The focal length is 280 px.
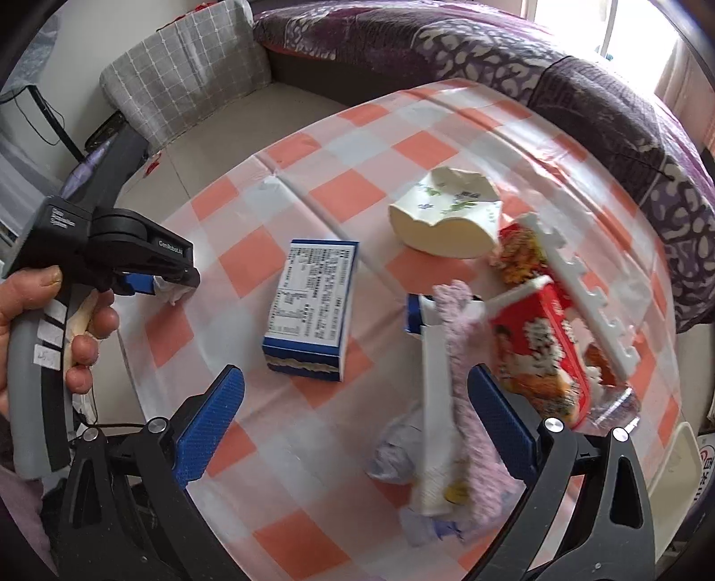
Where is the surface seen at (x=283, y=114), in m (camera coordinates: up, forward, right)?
(0.635, 0.811, -0.265)

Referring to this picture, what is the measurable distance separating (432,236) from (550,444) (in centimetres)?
16.8

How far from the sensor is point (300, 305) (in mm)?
195

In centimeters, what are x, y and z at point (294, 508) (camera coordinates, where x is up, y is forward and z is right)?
(-15.8, 15.2, -4.6)

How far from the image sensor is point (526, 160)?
25.4 centimetres

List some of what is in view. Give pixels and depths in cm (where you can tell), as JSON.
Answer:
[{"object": "pink fuzzy cloth", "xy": [457, 328], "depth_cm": 14.6}, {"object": "red snack packet", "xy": [541, 353], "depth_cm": 11.0}, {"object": "blue-and-white box", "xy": [313, 309], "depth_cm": 19.2}, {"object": "purple bed", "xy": [581, 67]}, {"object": "crushed paper cup", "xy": [447, 219], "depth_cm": 18.1}, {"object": "white bin", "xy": [675, 474]}]

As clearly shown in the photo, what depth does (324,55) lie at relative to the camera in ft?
1.976

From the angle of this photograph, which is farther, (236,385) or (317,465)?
(317,465)

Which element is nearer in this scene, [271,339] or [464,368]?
[464,368]

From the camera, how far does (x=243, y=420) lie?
0.182 metres

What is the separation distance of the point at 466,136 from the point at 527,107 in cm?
22.3

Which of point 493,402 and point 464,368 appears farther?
point 464,368

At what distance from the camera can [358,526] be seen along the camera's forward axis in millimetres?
144

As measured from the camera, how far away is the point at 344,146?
29.0cm

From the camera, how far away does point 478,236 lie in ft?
0.579

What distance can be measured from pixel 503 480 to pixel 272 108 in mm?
1149

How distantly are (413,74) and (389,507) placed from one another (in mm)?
721

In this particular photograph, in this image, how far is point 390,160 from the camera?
274 mm
